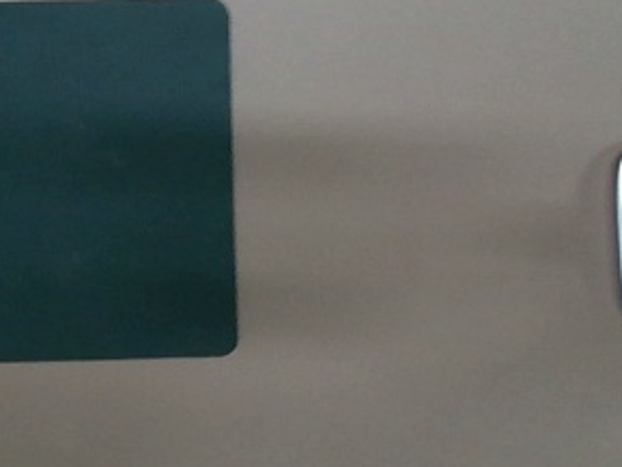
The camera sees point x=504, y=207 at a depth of 49 cm.
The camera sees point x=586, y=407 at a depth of 53 cm.
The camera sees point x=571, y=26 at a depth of 46 cm.
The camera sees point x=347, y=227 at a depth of 48 cm.
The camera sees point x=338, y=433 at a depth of 52 cm.
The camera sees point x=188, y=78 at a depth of 45 cm.
